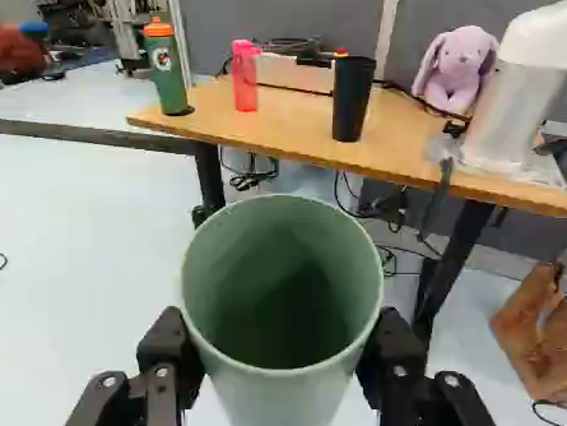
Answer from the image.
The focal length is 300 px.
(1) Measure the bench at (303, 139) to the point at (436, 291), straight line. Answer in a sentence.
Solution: Going straight from the bench at (303, 139) to the point at (436, 291) covers 59.6cm.
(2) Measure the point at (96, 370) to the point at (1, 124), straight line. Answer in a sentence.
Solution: Going straight from the point at (96, 370) to the point at (1, 124) covers 269.6cm.
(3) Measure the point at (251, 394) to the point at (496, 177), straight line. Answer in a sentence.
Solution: Going straight from the point at (251, 394) to the point at (496, 177) covers 61.5cm.
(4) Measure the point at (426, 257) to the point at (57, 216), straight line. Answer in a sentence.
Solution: Going straight from the point at (426, 257) to the point at (57, 216) covers 174.8cm.
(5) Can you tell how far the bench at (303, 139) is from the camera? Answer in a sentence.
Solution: In this image, the depth of the bench at (303, 139) is roughly 71.1cm.
